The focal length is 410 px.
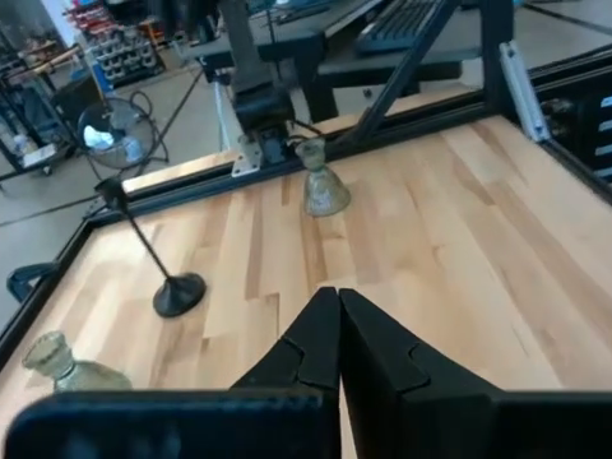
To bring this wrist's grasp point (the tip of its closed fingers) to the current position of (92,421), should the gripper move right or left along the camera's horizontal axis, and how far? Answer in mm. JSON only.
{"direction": "left", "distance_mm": 27}

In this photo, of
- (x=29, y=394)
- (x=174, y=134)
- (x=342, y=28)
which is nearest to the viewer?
(x=29, y=394)

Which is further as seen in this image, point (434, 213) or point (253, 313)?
point (434, 213)

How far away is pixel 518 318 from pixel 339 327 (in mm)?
333

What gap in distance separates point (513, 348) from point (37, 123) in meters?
4.833

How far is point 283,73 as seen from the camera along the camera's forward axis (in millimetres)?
967

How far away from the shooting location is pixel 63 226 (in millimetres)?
2867

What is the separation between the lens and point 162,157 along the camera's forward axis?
10.906ft

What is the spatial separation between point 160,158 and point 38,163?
4.562 ft

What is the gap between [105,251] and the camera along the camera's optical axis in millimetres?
663

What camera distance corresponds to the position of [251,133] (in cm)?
67.4

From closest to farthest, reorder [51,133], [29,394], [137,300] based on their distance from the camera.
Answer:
1. [29,394]
2. [137,300]
3. [51,133]

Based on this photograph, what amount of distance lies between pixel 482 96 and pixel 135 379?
0.639m

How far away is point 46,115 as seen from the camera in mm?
4094

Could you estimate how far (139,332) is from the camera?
0.484 metres

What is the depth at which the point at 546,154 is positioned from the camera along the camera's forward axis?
53.3 centimetres

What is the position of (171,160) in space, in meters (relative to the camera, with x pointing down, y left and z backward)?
(-0.543, 1.053, -3.219)

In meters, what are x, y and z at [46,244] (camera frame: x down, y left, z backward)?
(0.098, 1.735, -2.717)

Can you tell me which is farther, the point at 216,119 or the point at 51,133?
the point at 51,133

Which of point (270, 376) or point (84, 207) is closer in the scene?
point (270, 376)

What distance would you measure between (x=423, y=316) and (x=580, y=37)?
325.2 centimetres

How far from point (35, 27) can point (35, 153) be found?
1.382 metres

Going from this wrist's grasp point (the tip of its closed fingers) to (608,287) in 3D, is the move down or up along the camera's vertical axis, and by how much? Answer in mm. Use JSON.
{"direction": "down", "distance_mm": 30}

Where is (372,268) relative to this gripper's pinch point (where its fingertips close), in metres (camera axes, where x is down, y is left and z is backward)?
(0.023, -0.065, -0.349)

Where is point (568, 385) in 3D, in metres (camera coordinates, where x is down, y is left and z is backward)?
(0.115, -0.192, -0.301)

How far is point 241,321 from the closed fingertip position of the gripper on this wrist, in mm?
359

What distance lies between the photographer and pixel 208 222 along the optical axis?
643 millimetres
